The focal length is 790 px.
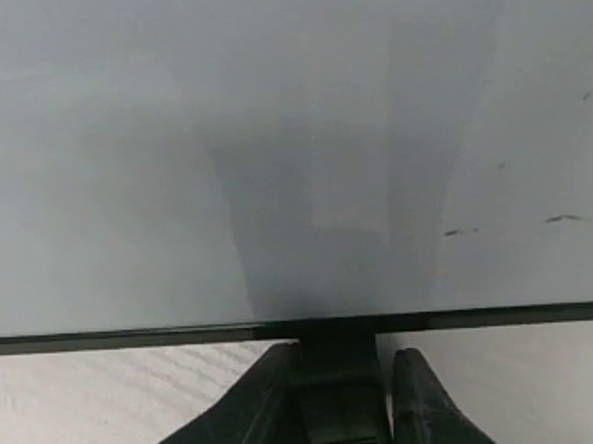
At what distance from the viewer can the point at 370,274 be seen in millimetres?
119

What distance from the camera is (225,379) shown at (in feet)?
0.506

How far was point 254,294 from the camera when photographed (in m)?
0.129

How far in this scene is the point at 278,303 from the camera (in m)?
0.131

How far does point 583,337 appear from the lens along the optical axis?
14.2 centimetres

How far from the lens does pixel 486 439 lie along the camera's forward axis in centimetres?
9.3

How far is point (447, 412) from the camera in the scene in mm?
103

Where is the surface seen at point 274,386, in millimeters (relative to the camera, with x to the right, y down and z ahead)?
(-3, 24, 115)

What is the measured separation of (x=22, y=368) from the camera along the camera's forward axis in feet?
0.527

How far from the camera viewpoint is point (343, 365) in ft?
0.418
